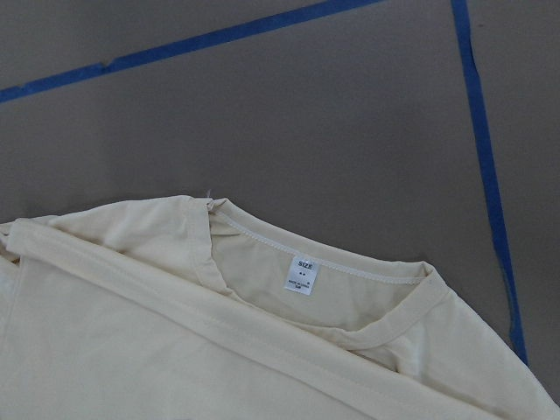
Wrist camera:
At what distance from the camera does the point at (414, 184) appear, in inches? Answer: Close to 11 in.
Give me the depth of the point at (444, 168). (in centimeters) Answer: Estimated at 29 cm.
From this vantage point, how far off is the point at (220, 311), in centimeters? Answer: About 31 cm from the camera.
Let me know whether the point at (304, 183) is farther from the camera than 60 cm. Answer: No
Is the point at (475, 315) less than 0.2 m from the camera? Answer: No
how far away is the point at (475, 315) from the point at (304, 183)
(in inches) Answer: Straight line: 6 in.
